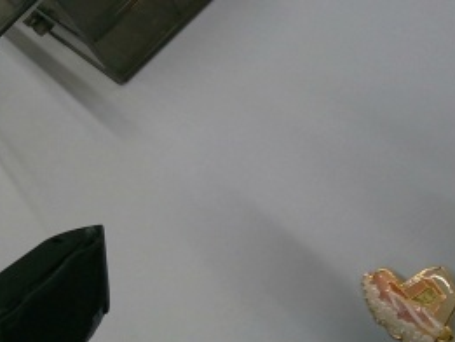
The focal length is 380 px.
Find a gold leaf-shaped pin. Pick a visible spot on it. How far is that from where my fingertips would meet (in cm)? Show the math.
Where the fingertips would meet: at (278, 231), depth ≈ 11.2 cm
Gold leaf-shaped pin: at (412, 304), depth ≈ 14.0 cm
Forward = object depth − fingertip depth = 14.0 − 11.2 = 2.8 cm
Right of the fingertips ≈ 5.2 cm
Down from the fingertips ≈ 2.9 cm
Total distance = √(forward² + right² + down²) = √(2.8² + 5.2² + 2.9²) = 6.6 cm
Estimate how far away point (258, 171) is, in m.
0.194
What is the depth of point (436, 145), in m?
0.170
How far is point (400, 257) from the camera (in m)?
0.152
